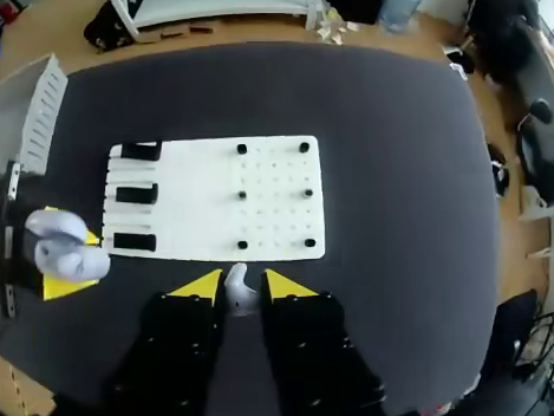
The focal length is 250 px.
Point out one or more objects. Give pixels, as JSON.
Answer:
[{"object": "small white earbud", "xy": [239, 288]}]

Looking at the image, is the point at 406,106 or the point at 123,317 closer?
the point at 123,317

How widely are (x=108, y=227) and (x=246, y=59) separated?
0.329 metres

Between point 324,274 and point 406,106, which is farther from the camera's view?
point 406,106

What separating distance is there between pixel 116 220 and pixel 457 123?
1.937 feet

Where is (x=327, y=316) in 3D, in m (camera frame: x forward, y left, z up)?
(0.083, -0.019, -0.039)

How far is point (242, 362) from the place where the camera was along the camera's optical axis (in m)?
0.283

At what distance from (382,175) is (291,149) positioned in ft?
0.442

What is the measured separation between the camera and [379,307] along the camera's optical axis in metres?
0.305

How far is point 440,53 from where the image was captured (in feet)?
4.311

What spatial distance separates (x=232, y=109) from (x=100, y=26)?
1.619m

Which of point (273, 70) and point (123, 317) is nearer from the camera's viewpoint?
point (123, 317)

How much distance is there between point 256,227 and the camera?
11.93 inches

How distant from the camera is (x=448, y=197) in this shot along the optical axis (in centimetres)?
33.5

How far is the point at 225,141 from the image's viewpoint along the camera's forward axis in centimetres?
31.5

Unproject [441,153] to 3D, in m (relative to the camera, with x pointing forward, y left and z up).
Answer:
(0.345, -0.277, 0.083)

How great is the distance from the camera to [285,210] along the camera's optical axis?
308 mm

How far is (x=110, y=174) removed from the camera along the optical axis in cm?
29.6
